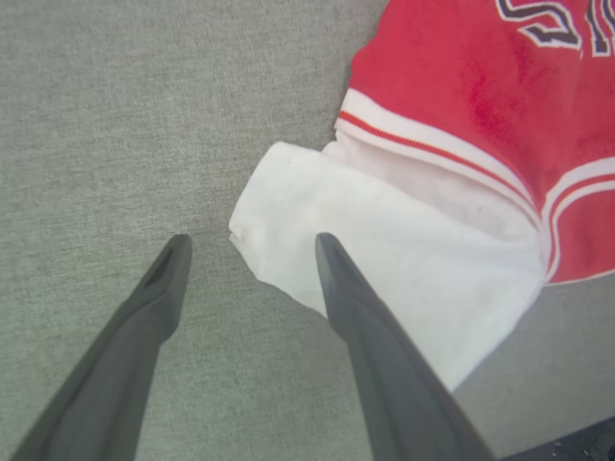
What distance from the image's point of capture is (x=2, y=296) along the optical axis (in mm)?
114

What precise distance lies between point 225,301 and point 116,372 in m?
0.077

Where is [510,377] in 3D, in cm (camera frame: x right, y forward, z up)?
(10.1, 16.9, -7.4)

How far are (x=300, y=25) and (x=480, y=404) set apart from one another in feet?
0.684

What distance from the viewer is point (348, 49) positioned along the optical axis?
0.156m

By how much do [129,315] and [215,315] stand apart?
0.070m

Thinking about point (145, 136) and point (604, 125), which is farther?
point (604, 125)

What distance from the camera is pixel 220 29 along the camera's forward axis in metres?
0.144

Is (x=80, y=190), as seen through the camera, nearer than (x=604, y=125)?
Yes

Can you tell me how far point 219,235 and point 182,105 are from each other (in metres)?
0.063

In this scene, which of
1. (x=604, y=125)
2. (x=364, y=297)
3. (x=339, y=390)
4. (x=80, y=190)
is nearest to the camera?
(x=364, y=297)

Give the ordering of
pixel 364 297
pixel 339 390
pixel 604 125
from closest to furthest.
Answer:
1. pixel 364 297
2. pixel 339 390
3. pixel 604 125

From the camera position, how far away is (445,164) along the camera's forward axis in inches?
5.21

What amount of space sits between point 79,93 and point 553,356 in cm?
26.7

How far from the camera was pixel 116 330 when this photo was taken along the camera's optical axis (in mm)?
63

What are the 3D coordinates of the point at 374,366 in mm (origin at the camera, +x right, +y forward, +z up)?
(14, 68, -28)

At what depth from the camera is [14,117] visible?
12.1 centimetres

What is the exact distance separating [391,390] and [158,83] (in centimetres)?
14.9

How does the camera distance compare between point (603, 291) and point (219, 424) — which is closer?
point (219, 424)

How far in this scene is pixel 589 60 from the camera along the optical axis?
0.591 feet

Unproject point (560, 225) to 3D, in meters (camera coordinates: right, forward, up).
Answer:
(0.122, 0.165, 0.003)

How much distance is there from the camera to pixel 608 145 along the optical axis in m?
0.177

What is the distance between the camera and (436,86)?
0.144 m
